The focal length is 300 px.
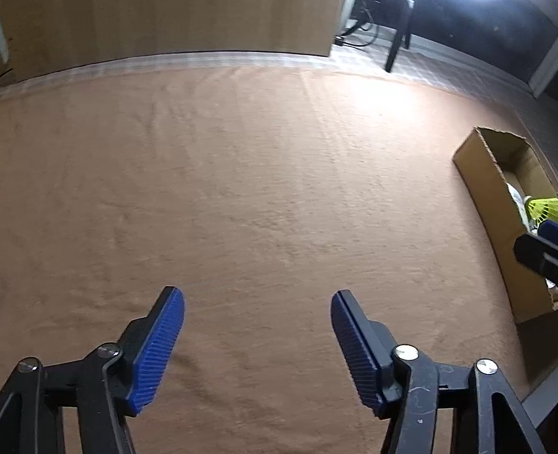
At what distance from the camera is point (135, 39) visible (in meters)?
0.334

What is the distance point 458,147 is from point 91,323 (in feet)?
1.668

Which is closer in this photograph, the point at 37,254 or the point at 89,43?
the point at 37,254

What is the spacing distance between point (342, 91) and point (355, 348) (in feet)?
1.254

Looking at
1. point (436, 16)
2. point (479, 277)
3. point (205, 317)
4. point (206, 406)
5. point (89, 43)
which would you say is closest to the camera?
point (206, 406)

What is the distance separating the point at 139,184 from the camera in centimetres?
25.6

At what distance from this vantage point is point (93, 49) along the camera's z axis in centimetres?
32.1

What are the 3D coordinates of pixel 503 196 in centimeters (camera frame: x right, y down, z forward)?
(27.1, -3.3, 27.8)

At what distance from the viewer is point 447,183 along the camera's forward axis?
13.26 inches

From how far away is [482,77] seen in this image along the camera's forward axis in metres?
0.599

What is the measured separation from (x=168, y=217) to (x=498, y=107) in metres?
0.741

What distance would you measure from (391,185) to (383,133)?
0.278ft

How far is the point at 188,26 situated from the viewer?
0.345m

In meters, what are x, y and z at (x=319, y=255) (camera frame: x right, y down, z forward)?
(0.036, 0.025, 0.257)

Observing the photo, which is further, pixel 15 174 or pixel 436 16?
pixel 436 16

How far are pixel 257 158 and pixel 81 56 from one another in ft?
1.115

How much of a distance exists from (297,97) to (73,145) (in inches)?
11.10

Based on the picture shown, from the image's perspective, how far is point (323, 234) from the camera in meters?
0.267

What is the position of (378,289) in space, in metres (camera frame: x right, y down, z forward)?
(0.090, 0.056, 0.251)

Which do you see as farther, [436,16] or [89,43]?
[436,16]

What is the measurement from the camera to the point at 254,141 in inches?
12.04

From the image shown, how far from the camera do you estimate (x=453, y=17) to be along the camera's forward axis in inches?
20.45

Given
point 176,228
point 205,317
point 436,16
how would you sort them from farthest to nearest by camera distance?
point 436,16 > point 176,228 > point 205,317
